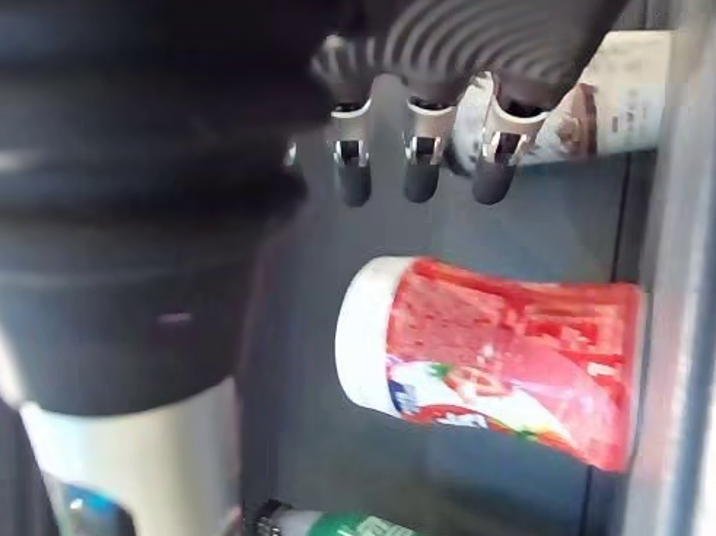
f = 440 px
Prompt: I want to know how far the spot at <705, 270> is from the camera.
Response: 10.1 cm

Prompt: How far away from the viewer does the red jar @ <508, 356> sit?
Response: 15.6 cm

Prompt: What's the depth of the spot at <699, 277> in this frame?
Response: 10.2 cm

Prompt: How far away from the viewer does the spot at <576, 61> sit?
Response: 8.7 cm

Prompt: Camera-to-spot at <425, 450> range?
Response: 33.0 cm

